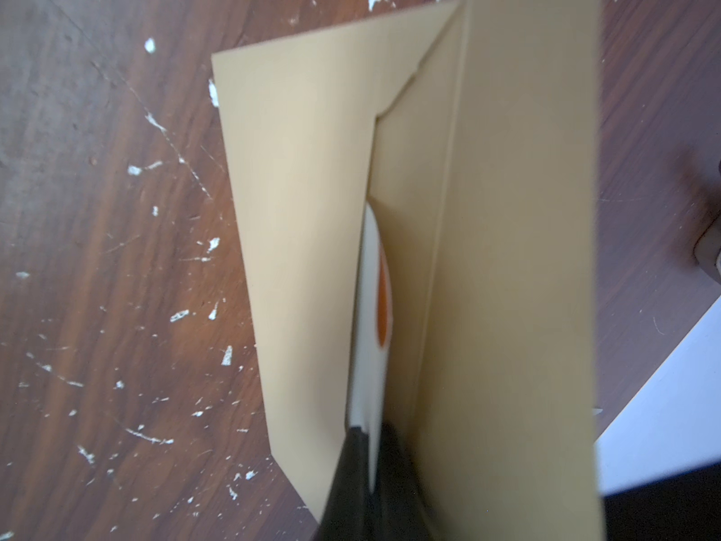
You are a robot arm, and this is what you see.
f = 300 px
deeper object, the surface at (215, 271) vs the surface at (1, 209) - the surface at (215, 271)
camera range to the surface at (632, 219) - 0.273 meters
the surface at (36, 165) z distance from camera - 0.107 meters
